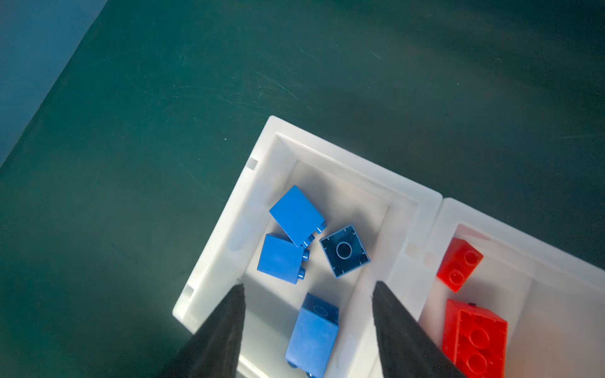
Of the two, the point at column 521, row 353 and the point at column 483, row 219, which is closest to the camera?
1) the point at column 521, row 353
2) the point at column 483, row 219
2
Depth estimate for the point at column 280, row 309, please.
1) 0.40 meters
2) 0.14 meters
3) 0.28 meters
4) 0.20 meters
4
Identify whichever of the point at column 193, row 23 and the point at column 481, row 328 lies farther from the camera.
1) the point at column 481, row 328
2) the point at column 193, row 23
2
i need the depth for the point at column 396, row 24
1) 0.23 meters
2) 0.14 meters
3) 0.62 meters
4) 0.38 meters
1
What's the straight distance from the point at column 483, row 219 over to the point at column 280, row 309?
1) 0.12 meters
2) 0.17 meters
2
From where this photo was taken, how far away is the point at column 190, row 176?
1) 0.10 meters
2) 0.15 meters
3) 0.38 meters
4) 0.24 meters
4
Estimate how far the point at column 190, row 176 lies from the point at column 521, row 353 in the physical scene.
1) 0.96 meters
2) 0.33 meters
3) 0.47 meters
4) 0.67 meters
2
